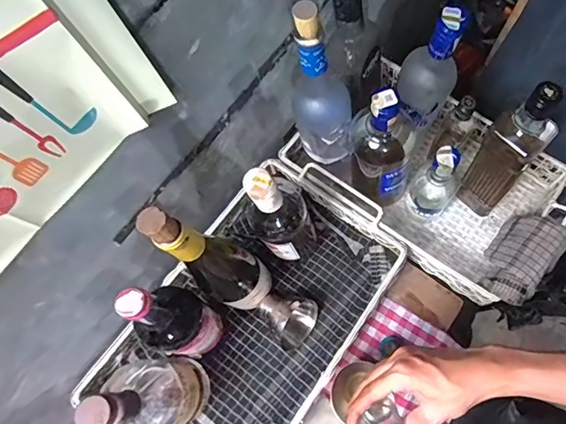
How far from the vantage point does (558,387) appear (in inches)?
15.36

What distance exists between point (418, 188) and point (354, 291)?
7.46 inches

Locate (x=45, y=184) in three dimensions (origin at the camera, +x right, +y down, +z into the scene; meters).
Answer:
(-0.184, -0.023, 0.388)

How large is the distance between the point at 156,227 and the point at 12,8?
0.161m

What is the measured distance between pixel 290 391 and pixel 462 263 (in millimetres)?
319

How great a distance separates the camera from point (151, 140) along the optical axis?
459 millimetres

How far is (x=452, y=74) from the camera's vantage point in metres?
0.521

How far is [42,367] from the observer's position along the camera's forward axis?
543mm

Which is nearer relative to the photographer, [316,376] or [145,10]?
[145,10]

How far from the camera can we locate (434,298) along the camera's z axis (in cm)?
64.7

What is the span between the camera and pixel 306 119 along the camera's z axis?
560 mm

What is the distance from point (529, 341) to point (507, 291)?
34.73 inches

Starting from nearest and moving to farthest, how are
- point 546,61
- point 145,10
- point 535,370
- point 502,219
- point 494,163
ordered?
point 145,10
point 535,370
point 494,163
point 546,61
point 502,219

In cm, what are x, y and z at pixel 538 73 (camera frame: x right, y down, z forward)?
(38.5, -21.0, 60.6)

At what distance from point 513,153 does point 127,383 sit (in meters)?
0.531

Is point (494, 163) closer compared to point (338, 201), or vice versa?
point (494, 163)

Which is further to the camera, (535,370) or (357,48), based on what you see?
(357,48)

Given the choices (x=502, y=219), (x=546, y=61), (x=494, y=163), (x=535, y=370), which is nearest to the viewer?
(x=535, y=370)

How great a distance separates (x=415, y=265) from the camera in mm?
664

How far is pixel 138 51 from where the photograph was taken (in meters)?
0.367

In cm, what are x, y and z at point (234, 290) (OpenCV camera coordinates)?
(-5.6, 9.7, 56.6)

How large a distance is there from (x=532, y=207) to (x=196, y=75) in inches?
21.33

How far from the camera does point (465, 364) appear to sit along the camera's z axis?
1.386 feet
